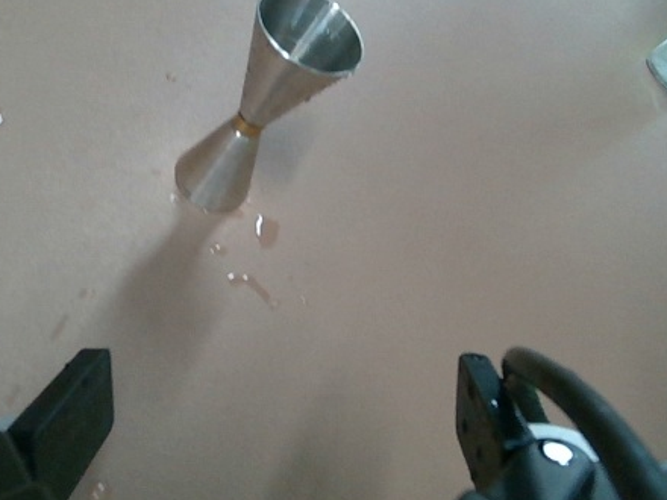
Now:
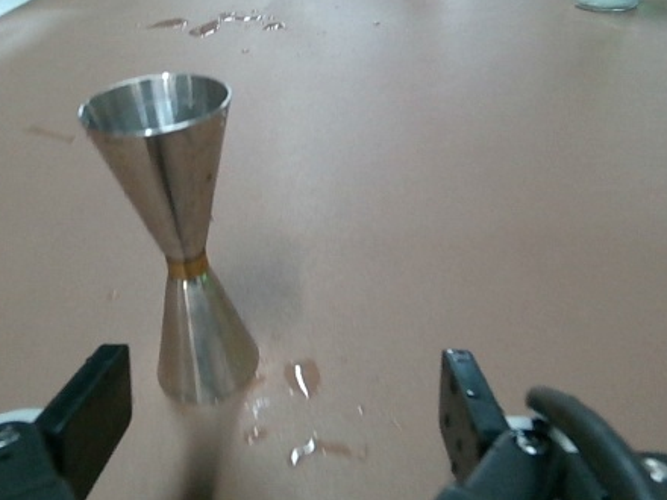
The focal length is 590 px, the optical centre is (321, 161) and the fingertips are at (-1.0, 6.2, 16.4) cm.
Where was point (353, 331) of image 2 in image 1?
[314, 222]
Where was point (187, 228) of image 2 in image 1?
[266, 112]
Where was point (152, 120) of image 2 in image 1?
[300, 25]
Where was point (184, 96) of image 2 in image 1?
[333, 27]
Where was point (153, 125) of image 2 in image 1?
[295, 29]
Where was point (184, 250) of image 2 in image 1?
[253, 119]
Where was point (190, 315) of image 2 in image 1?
[225, 153]
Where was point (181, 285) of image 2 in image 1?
[234, 133]
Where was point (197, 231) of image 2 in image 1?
[270, 117]
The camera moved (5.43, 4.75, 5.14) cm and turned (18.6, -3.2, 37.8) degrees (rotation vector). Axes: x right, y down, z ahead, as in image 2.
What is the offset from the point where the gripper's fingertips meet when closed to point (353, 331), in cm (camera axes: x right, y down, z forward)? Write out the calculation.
In image 1: (314, 222)
Lens distortion: small
Corrected for the turn = (314, 222) rotated by (-18.6, 3.2, -37.8) degrees = (453, 395)
Parallax in x = 453 - 353 = 100 px
Pixels from centre = 453 - 321 = 132 px
Depth = (focal length * move right - pixels from centre * move ahead) / parallax = (590 * 5.43 - 132 * 5.14) / 100 = (3203.7 - 678.48) / 100 = 2525.22 / 100 = 25.3 cm
Right of the camera = (x - centre x) * depth / focal length = (353 - 321) * 25.3 / 590 = 1.4 cm
Down from the camera = (y - centre y) * depth / focal length = (331 - 161) * 25.3 / 590 = 7.3 cm
Offset = (right, down, depth) - fingertips = (1.4, 7.3, 25.3) - (-1.0, 6.2, 16.4) = (2.4, 1.1, 8.9) cm
Would closing now pinch that exact spot? no
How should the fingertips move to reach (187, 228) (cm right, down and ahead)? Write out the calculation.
In image 1: (266, 112)
Lens distortion: small
Corrected for the turn = (266, 112) rotated by (-18.6, 3.2, -37.8) degrees = (339, 328)
Parallax in x = 339 - 187 = 152 px
Pixels from centre = 339 - 321 = 18 px
Depth = (focal length * move right - pixels from centre * move ahead) / parallax = (590 * 5.43 - 18 * 5.14) / 152 = (3203.7 - 92.52) / 152 = 3111.18 / 152 = 20.5 cm
Right of the camera = (x - centre x) * depth / focal length = (187 - 321) * 20.5 / 590 = -4.7 cm
Down from the camera = (y - centre y) * depth / focal length = (228 - 161) * 20.5 / 590 = 2.3 cm
Offset = (right, down, depth) - fingertips = (-4.7, 2.3, 20.5) - (-1.0, 6.2, 16.4) = (-3.7, -3.9, 4.1) cm
Would closing now pinch that exact spot? no
